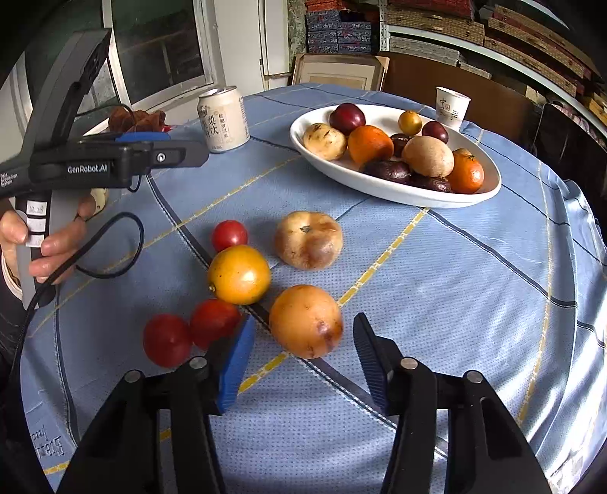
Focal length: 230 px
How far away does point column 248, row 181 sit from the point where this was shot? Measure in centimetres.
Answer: Its depth is about 23.7 cm.
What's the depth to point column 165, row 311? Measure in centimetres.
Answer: Maybe 14.3 cm.
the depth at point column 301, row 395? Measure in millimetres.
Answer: I'd estimate 111 mm.
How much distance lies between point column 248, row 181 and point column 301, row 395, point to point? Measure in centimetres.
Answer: Around 21.0 cm.
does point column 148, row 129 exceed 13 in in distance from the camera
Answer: Yes.
